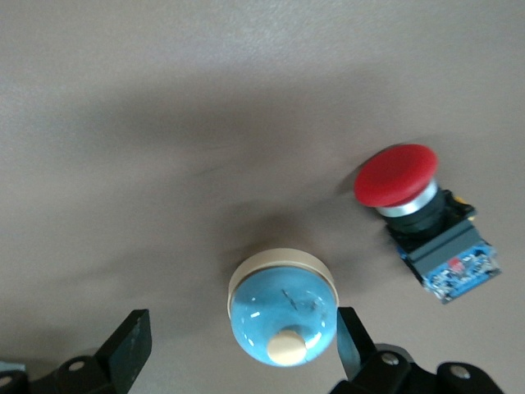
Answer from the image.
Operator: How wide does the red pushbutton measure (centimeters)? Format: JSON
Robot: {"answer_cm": 3.7}
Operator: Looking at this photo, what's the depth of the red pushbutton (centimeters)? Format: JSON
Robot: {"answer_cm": 13.6}
